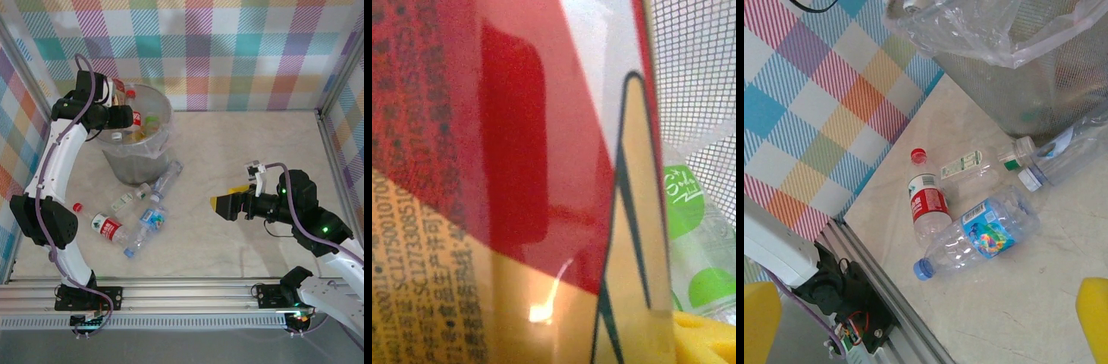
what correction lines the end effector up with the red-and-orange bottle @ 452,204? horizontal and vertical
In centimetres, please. 0.9 cm to the left, 4.9 cm up
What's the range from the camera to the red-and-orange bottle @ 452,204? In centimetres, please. 5.0 cm
